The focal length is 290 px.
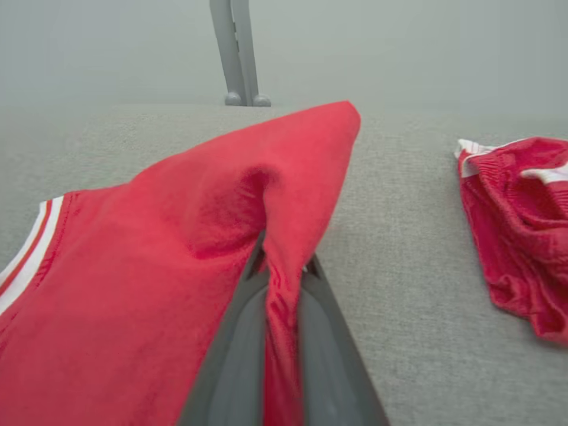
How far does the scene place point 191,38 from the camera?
0.58 m

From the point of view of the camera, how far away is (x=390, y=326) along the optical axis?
0.533ft

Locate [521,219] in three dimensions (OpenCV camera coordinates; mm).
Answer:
(144, 4, 179)

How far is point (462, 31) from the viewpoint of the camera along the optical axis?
491mm

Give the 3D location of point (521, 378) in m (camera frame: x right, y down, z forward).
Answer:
(0.117, 0.082, 0.144)

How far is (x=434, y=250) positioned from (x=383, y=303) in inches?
2.15

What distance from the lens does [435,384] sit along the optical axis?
0.14m

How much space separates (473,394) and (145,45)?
0.76 m

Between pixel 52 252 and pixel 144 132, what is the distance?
0.582ft

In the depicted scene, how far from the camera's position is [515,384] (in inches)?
5.59

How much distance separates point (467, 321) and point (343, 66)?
0.53 meters

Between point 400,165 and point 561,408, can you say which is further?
point 400,165

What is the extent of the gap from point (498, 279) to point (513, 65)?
0.54m

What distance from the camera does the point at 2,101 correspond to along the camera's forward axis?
775 mm

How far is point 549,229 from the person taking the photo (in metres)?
0.15

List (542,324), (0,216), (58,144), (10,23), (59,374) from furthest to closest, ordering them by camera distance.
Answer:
(10,23) → (58,144) → (0,216) → (542,324) → (59,374)

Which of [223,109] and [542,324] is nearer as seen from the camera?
[542,324]

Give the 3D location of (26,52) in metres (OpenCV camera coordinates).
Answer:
(-0.630, -0.394, 0.657)

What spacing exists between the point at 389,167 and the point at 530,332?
0.15 meters

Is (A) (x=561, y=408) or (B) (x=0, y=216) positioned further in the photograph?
(B) (x=0, y=216)

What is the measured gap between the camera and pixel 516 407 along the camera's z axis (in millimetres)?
136

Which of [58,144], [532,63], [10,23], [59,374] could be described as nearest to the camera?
[59,374]

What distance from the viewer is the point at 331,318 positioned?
0.07m
